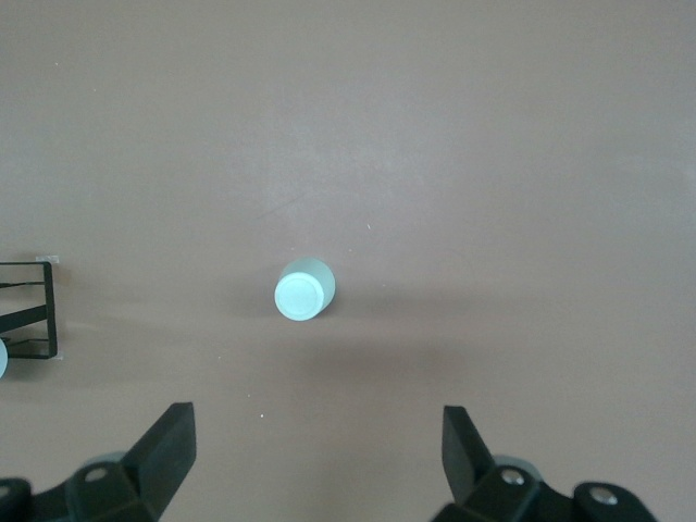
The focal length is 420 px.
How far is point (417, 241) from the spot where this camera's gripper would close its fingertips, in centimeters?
41.4

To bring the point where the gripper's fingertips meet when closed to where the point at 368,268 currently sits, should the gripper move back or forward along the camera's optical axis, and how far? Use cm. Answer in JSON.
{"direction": "forward", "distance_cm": 39.7}

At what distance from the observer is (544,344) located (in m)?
0.568

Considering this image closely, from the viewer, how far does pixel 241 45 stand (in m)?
0.531

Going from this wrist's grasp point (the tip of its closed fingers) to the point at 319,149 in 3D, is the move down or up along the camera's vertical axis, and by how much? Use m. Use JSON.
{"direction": "up", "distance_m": 0.206}

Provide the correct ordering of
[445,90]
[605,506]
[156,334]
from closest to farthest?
[605,506], [445,90], [156,334]

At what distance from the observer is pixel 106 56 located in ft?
1.752

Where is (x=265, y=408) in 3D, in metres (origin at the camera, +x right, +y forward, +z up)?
(-0.118, 0.582, -0.202)

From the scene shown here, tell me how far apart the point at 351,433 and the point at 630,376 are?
0.391 m

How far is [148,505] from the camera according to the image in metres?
0.117

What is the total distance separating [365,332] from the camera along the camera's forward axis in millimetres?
570

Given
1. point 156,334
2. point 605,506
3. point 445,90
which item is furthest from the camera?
point 156,334

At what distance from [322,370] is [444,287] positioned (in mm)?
200

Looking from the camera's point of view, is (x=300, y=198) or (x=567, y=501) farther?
(x=300, y=198)

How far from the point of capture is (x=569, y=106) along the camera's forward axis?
53.5cm

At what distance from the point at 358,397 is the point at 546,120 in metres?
0.443

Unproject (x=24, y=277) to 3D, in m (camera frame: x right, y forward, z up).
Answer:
(-0.439, 0.561, -0.020)

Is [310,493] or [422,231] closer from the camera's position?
[422,231]

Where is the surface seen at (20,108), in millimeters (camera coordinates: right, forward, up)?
(-429, 542, 201)

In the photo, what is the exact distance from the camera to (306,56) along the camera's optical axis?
1.746 feet

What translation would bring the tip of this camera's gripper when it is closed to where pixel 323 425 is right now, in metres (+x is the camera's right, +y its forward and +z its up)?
(-0.027, 0.420, -0.167)

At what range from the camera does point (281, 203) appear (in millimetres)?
553

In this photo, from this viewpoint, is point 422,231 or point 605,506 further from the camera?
point 422,231

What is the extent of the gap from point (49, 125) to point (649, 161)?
2.570 ft

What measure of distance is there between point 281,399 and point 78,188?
391 millimetres

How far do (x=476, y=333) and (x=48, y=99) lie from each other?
2.105 ft

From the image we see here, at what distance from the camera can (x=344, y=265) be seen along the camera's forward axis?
0.561 metres
